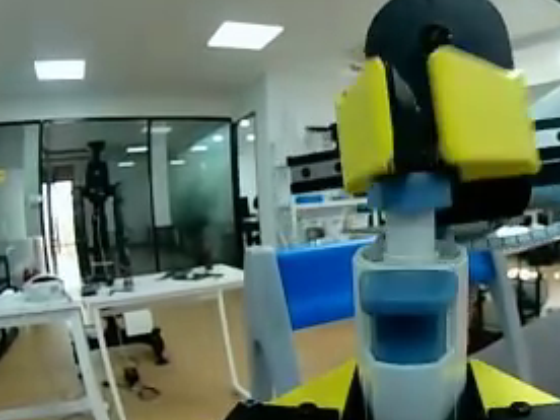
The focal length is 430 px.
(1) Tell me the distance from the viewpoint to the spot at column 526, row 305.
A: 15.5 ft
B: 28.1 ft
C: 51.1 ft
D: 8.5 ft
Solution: D
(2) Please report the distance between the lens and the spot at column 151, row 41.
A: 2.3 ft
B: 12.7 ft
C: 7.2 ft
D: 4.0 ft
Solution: B
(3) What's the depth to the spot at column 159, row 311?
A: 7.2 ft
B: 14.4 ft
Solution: B
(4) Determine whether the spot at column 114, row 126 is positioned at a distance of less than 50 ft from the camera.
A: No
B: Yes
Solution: B
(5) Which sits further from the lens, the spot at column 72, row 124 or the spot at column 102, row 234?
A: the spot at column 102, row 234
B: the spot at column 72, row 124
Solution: B
